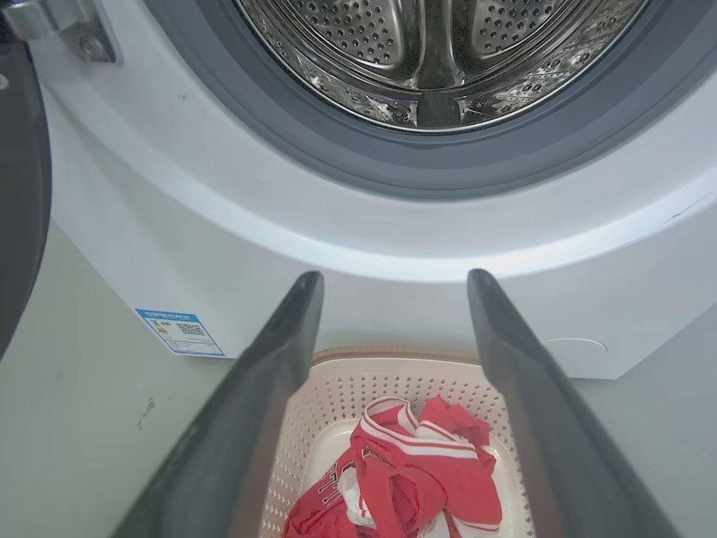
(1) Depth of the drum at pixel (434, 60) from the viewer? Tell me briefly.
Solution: I'd estimate 0.588 m.
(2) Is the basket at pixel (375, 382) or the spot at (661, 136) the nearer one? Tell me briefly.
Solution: The spot at (661, 136) is in front.
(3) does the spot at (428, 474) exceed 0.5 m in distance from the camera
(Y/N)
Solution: N
